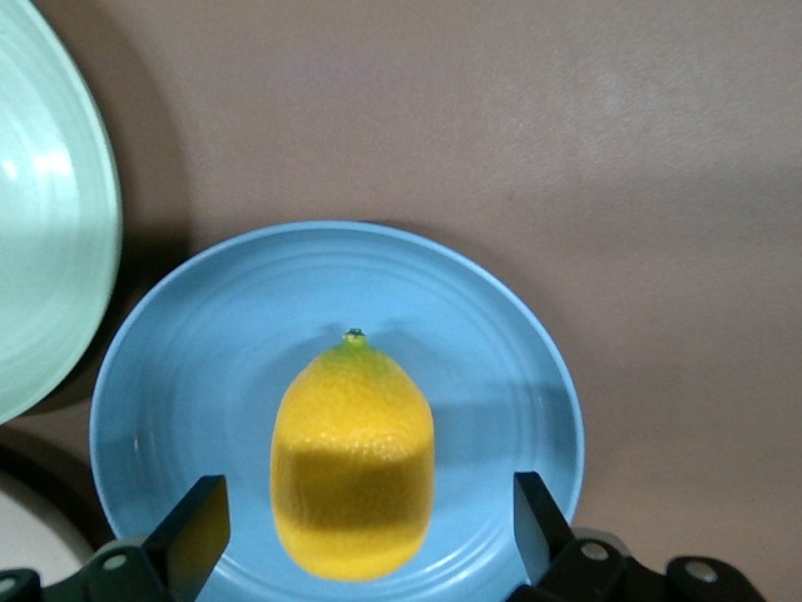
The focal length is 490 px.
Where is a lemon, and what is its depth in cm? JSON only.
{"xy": [352, 450], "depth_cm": 15.2}
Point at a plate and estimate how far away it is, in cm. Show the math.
Location: (202, 363)
Opposite edges: (92, 411), (579, 411)
Apparent size = 579 - 92 = 487 px
Real size ≈ 18.7 cm
Distance = focal length * real size / apparent size = 490 * 18.7 / 487 = 18.8 cm
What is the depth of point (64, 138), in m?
0.172
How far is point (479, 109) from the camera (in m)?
0.185
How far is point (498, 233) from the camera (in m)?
0.197
